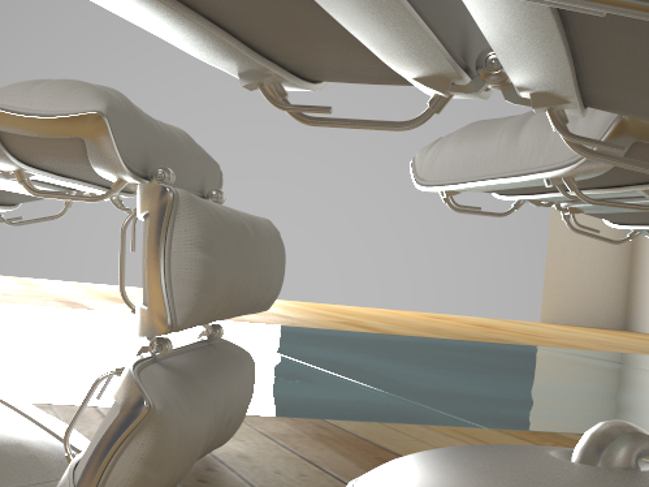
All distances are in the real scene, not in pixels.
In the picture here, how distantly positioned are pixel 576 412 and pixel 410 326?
3018 millimetres

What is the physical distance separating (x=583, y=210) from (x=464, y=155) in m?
0.18

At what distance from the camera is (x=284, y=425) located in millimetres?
1741

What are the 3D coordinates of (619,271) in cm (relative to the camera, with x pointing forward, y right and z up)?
(794, 199, -19)

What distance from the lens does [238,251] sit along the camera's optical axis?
3.41ft

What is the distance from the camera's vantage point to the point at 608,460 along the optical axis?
1.24 metres

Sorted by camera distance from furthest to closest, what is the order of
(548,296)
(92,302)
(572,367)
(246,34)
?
(548,296)
(92,302)
(572,367)
(246,34)

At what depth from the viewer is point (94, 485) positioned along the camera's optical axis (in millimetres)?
931

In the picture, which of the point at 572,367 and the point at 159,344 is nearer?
the point at 159,344

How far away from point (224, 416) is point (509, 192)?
433 millimetres

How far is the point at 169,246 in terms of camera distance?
3.08ft

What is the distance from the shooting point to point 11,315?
3435 mm

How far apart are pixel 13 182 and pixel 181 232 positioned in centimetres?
32

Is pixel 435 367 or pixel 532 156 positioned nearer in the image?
pixel 532 156

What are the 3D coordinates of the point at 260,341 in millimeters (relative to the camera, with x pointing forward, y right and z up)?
(3410, -190, -291)

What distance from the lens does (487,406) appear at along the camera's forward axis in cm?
228

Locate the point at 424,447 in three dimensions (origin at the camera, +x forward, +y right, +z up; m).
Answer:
(1.67, 0.14, -0.29)

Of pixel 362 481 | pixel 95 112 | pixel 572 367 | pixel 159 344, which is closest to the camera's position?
pixel 95 112

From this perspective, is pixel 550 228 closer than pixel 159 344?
No

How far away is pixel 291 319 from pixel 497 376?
196cm

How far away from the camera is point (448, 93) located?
0.60 metres

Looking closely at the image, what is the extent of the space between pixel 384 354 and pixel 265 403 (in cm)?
144

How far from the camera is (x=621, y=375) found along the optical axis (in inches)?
139
